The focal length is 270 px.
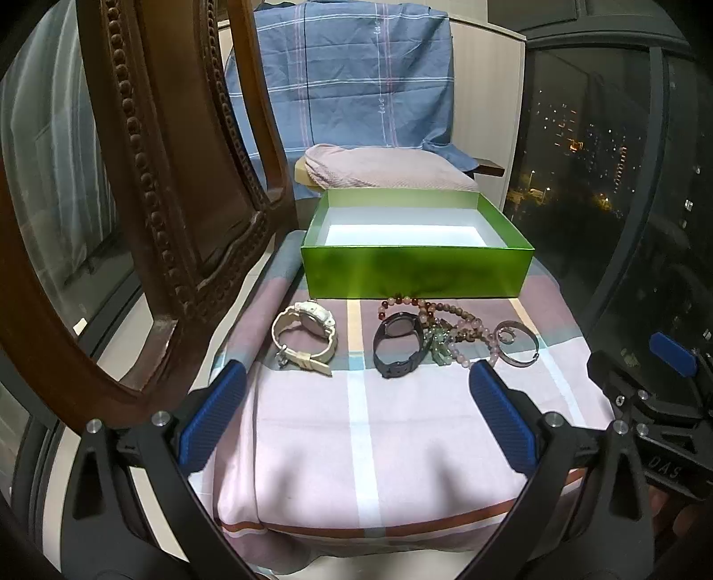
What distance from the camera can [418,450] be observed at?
0.592 ft

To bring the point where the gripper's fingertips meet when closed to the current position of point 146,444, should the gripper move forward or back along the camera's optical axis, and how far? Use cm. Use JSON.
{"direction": "back", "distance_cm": 8.2}

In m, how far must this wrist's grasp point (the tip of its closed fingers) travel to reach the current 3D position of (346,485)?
0.115

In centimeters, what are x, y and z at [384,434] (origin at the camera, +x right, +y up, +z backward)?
(2.2, -12.0, -19.4)

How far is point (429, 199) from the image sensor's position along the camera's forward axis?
17.68 inches

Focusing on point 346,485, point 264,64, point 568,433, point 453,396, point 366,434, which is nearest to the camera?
point 568,433

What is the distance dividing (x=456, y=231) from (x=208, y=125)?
411mm

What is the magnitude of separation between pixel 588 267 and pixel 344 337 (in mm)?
920

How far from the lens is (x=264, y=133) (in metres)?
0.329

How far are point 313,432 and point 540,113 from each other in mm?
1363

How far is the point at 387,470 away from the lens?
0.168 metres

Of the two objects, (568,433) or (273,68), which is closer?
(568,433)

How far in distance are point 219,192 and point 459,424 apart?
0.978 feet

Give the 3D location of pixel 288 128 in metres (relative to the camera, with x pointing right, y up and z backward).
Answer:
(-0.257, 0.593, -0.906)

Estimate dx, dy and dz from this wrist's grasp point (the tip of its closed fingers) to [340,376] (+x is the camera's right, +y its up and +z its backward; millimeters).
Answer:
(-14, -50, -112)

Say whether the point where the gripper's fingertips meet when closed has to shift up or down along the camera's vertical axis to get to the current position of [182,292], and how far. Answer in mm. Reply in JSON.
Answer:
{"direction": "up", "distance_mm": 28}

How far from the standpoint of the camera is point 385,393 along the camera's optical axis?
22.6 centimetres

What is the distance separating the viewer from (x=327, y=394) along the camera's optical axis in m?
0.226

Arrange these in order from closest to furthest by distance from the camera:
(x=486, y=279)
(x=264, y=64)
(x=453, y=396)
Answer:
(x=453, y=396)
(x=486, y=279)
(x=264, y=64)

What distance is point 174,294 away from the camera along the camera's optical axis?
0.522ft

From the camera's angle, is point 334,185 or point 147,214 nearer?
point 147,214

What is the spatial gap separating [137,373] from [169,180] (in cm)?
13.6

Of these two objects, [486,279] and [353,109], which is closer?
[486,279]

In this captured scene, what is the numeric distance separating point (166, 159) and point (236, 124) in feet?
0.404

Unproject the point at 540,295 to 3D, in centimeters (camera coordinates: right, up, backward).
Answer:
(25.5, -1.6, -31.6)

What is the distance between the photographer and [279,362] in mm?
250

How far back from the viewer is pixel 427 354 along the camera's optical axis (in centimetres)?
25.9
